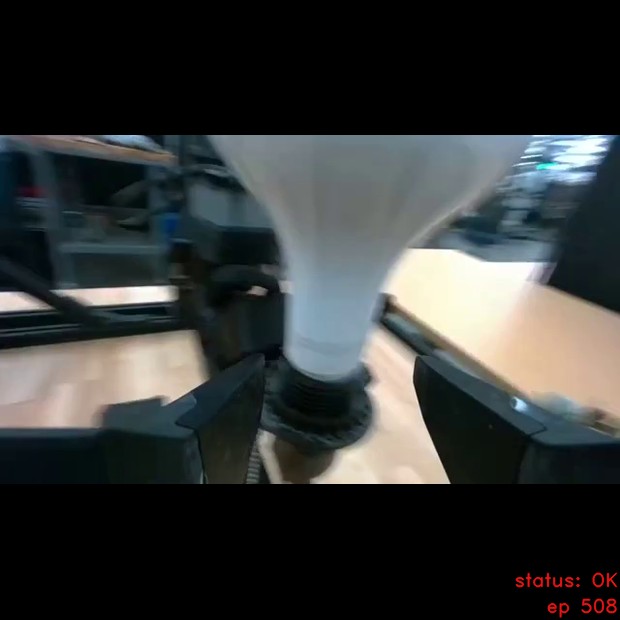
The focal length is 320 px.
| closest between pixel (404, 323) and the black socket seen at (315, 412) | the black socket seen at (315, 412) |
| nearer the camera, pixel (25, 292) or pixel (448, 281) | pixel (25, 292) |
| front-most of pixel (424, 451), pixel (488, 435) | pixel (488, 435) |
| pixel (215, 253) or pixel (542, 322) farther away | pixel (542, 322) |
